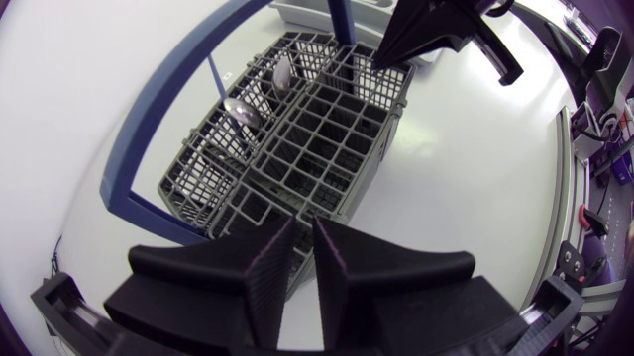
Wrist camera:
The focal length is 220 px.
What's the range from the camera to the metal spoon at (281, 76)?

163 millimetres.

